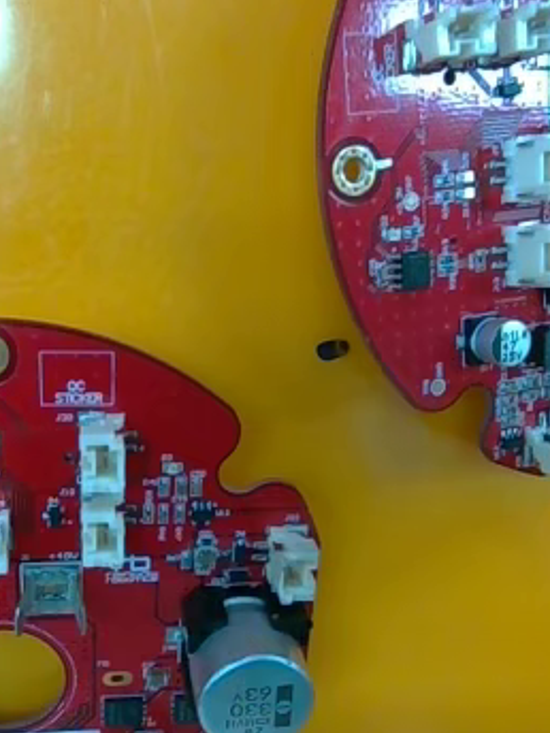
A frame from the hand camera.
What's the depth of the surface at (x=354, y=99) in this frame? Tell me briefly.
Roughly 10.7 centimeters.
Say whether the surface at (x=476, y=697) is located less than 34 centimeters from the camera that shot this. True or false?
true
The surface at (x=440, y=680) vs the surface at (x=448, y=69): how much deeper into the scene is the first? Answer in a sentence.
The surface at (x=440, y=680) is farther by 3.0 centimeters.
